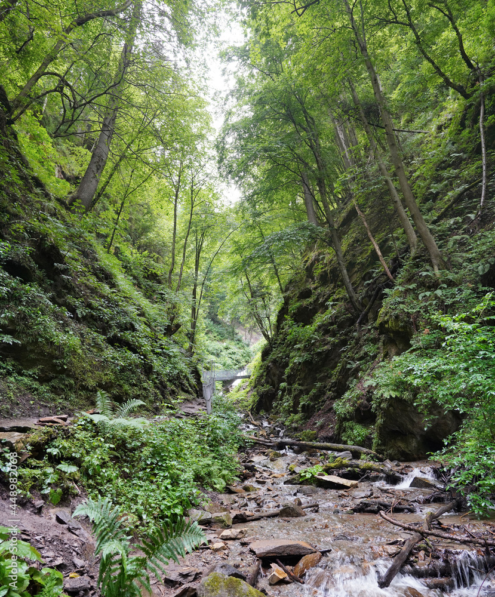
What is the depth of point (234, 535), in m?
4.262
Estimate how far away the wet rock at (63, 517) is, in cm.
310.7
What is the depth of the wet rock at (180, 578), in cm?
310.4
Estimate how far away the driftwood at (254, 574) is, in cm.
324.5
